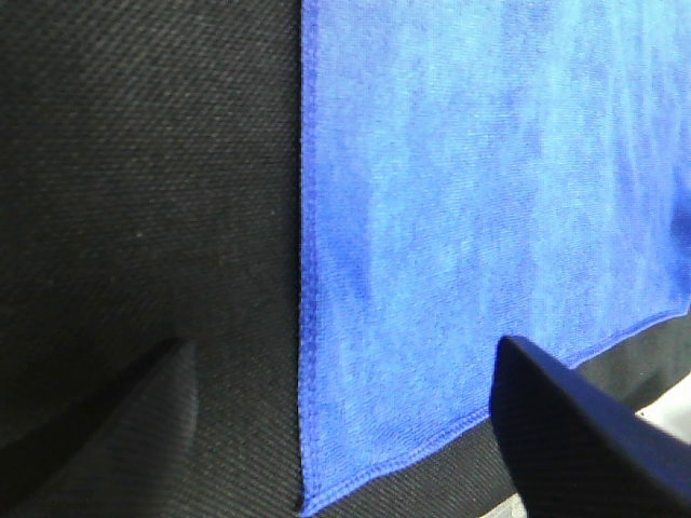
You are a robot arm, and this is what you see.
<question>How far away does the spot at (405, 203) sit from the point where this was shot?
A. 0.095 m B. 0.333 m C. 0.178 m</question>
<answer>C</answer>
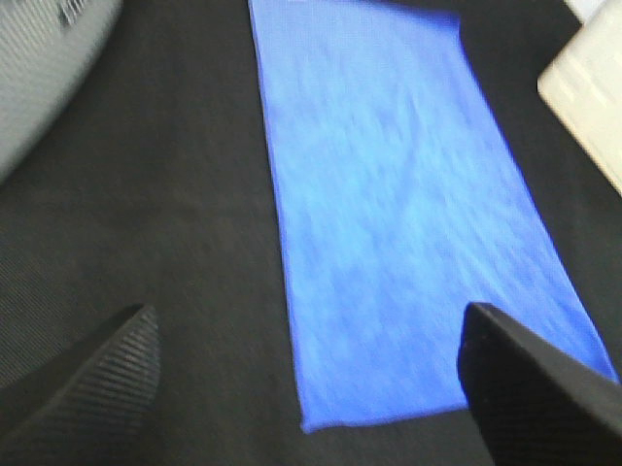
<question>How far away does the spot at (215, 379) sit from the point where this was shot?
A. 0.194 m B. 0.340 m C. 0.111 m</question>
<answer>B</answer>
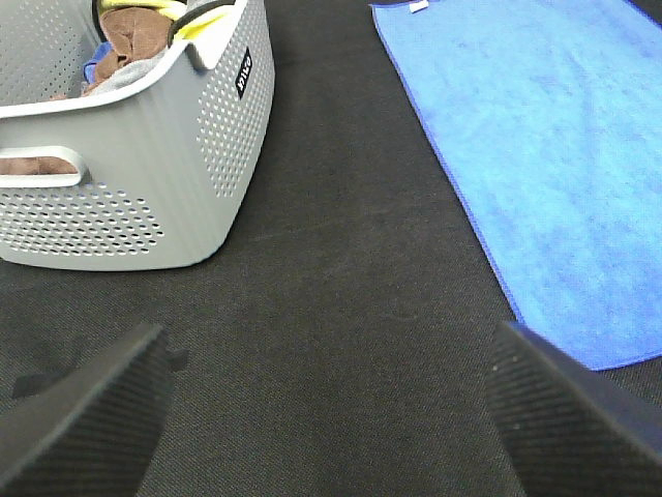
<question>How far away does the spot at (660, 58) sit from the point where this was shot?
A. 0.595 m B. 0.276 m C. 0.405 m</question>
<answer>A</answer>
